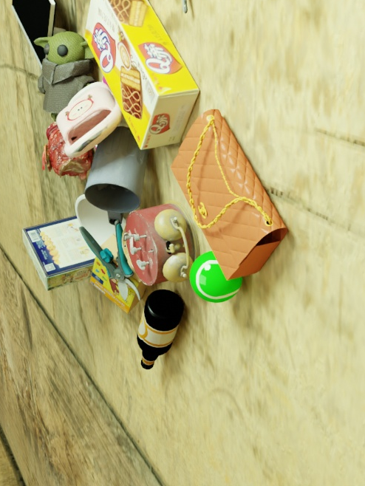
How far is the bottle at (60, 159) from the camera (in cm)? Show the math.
Opposite edges: (54, 122), (44, 170)
Actual size across the line of sight: about 9.3 cm
Apparent size = sqrt((54 - 44)^2 + (170 - 122)^2) = 49 px
Focal length: about 680 px
Depth = focal length * actual size / apparent size = 680 * 9.3 / 49 = 129.1 cm
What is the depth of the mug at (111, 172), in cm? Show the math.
Opposite edges: (123, 126), (110, 218)
Actual size across the line of sight: about 14.0 cm
Apparent size = sqrt((123 - 110)^2 + (218 - 126)^2) = 93 px
Depth = focal length * actual size / apparent size = 680 * 14.0 / 93 = 102.4 cm
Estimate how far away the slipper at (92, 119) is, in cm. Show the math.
Opposite edges: (63, 150), (119, 106)
Actual size across the line of sight: about 10.8 cm
Apparent size = sqrt((119 - 63)^2 + (150 - 106)^2) = 71 px
Depth = focal length * actual size / apparent size = 680 * 10.8 / 71 = 103.4 cm
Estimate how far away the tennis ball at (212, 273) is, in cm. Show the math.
Opposite edges: (192, 262), (232, 297)
Actual size across the line of sight: about 6.6 cm
Apparent size = sqrt((232 - 192)^2 + (297 - 262)^2) = 53 px
Depth = focal length * actual size / apparent size = 680 * 6.6 / 53 = 84.7 cm
